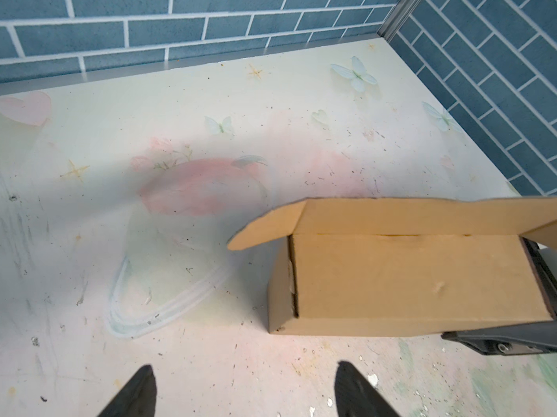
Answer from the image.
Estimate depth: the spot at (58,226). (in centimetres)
24.0 centimeters
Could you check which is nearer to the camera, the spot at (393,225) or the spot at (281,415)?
The spot at (393,225)
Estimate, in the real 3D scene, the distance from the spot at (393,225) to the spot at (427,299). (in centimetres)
5.4 centimeters
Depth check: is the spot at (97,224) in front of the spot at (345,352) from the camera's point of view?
Yes
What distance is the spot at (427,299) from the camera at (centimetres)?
20.4 centimeters
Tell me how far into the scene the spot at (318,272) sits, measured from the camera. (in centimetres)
19.6 centimeters
